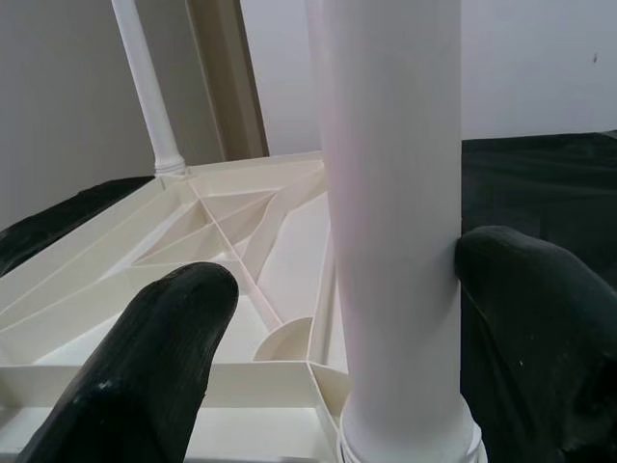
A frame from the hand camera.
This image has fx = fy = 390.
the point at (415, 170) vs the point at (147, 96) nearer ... point at (415, 170)
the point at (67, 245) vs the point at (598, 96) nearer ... point at (67, 245)
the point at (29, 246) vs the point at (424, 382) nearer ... point at (424, 382)
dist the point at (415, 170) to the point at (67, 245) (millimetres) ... 372
